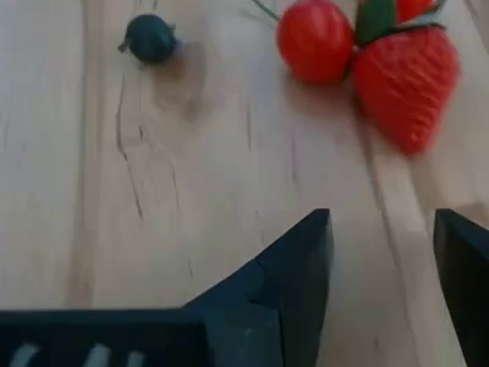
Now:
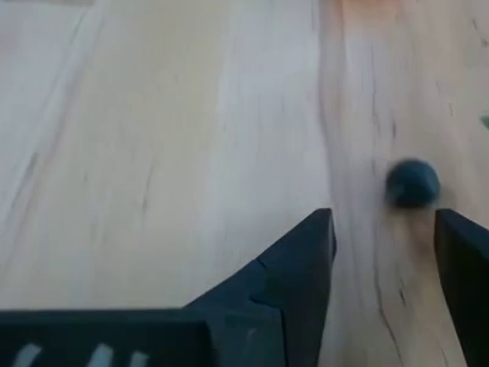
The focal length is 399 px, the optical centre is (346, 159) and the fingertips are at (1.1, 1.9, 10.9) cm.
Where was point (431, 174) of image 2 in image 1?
[161, 26]
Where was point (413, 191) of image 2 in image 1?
[149, 44]
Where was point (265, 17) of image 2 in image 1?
out of view
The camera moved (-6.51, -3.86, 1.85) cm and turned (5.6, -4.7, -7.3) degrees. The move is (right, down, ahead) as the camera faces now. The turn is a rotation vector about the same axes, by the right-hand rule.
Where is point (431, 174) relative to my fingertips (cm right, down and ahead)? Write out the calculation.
Match in image 1: (161, 26)
Lens distortion: small
Corrected for the turn = (161, 26) rotated by (-5.6, 4.7, 7.3) degrees = (219, 53)
Shift in x = 219 - 431 = -212 px
Pixels from centre = 219 - 346 = -127 px
Depth = (focal length * move right - pixels from centre * move ahead) / shift = (399 * (-6.51) - (-127) * 1.85) / (-212) = (-2597.49 - (-234.95)) / (-212) = -2362.54 / (-212) = 11.1 cm
Right of the camera = (x - centre x) * depth / focal length = (431 - 346) * 11.1 / 399 = 2.4 cm
Down from the camera = (y - centre y) * depth / focal length = (174 - 159) * 11.1 / 399 = 0.4 cm
From the fingertips = (right, down, depth) - fingertips = (2.4, 0.4, 11.1) - (1.1, 1.9, 10.9) = (1.3, -1.5, 0.2) cm
Between the fingers? maybe
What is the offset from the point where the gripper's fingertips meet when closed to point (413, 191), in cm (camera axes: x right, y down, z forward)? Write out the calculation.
Match in image 1: (149, 44)
Lens distortion: small
Corrected for the turn = (149, 44) rotated by (-5.6, 4.7, 7.3) degrees = (205, 68)
Shift in x = 205 - 413 = -208 px
Pixels from centre = 205 - 346 = -141 px
Depth = (focal length * move right - pixels from centre * move ahead) / shift = (399 * (-6.51) - (-141) * 1.85) / (-208) = (-2597.49 - (-260.85)) / (-208) = -2336.64 / (-208) = 11.2 cm
Right of the camera = (x - centre x) * depth / focal length = (413 - 346) * 11.2 / 399 = 1.9 cm
Down from the camera = (y - centre y) * depth / focal length = (191 - 159) * 11.2 / 399 = 0.9 cm
From the fingertips = (right, down, depth) - fingertips = (1.9, 0.9, 11.2) - (1.1, 1.9, 10.9) = (0.8, -1.0, 0.3) cm
Between the fingers? maybe
